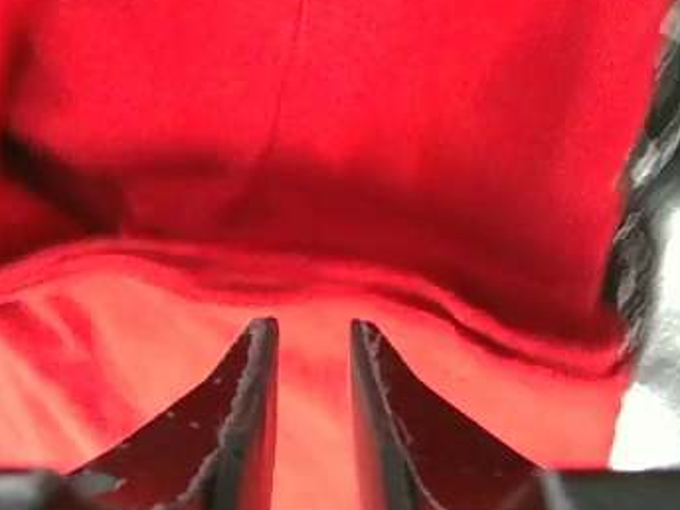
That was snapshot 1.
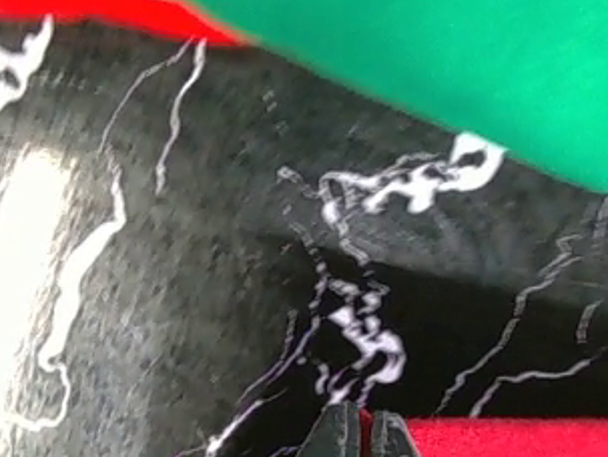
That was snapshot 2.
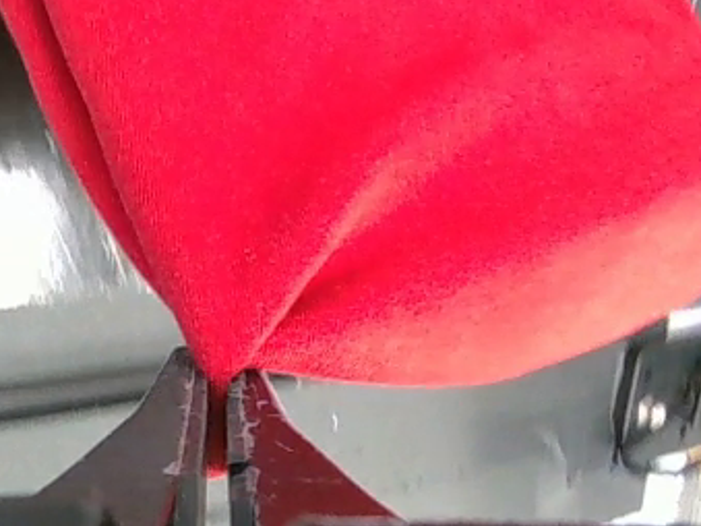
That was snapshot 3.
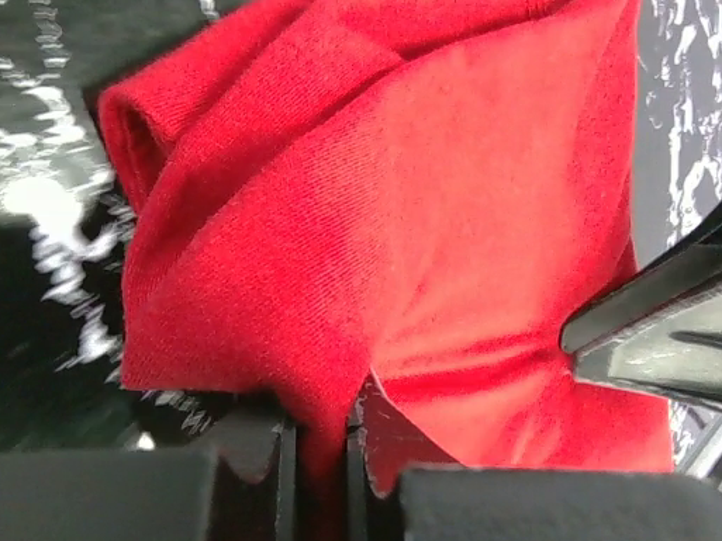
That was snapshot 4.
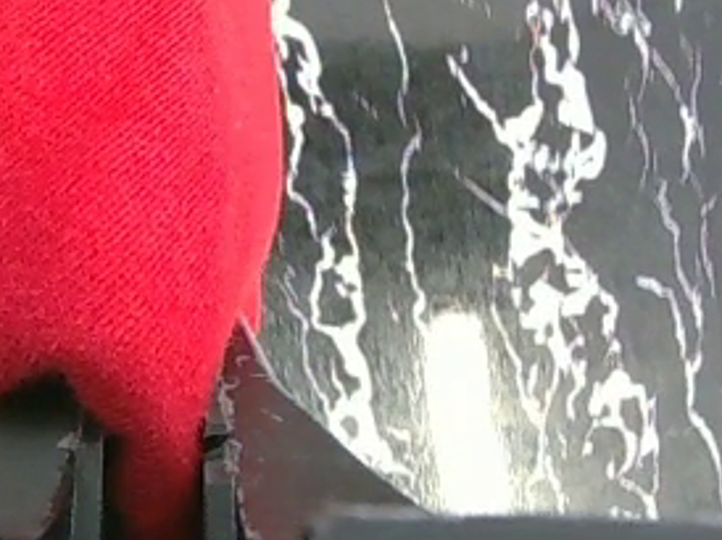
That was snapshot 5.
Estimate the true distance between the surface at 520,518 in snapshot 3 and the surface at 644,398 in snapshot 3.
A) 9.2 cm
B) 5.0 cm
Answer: A)
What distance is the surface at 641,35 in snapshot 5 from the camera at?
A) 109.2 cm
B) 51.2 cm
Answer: B)
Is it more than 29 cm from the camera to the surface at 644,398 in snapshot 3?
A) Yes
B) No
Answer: A)
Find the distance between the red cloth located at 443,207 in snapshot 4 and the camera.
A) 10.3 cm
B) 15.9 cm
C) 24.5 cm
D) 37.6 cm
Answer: B)
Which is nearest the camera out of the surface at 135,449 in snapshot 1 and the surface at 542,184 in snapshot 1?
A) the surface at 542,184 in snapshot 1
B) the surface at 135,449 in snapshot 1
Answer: B)
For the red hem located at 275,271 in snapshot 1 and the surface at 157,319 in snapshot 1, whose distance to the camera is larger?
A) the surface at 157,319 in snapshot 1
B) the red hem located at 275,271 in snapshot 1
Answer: A)
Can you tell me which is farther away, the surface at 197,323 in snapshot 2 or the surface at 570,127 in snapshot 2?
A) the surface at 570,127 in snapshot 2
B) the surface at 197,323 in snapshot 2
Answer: B)
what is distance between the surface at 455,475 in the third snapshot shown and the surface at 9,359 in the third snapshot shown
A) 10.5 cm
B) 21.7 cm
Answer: B)
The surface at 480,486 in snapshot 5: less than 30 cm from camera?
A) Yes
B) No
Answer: B)
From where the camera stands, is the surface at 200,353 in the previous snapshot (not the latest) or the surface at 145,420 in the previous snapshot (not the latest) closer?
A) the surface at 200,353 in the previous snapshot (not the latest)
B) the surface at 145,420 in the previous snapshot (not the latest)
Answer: A)
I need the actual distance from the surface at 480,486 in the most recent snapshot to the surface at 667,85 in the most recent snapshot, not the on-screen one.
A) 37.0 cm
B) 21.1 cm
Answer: B)
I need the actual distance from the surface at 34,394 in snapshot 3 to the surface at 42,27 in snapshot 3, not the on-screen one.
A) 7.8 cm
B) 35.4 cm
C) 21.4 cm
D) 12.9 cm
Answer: D)
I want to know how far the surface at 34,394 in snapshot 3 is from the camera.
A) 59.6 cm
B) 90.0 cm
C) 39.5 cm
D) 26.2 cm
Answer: D)
